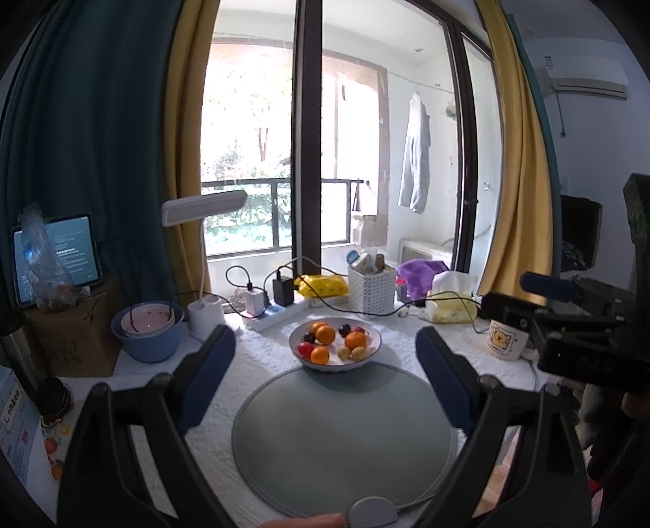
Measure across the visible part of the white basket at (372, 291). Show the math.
True size ≈ 11.6 cm
Opposite edges: (349, 290), (395, 291)
Size in pixels = √((395 − 349)² + (291 − 290)²) = 46 px
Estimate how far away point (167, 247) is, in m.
0.47
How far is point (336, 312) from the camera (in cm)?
62.7
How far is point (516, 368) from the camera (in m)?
0.34
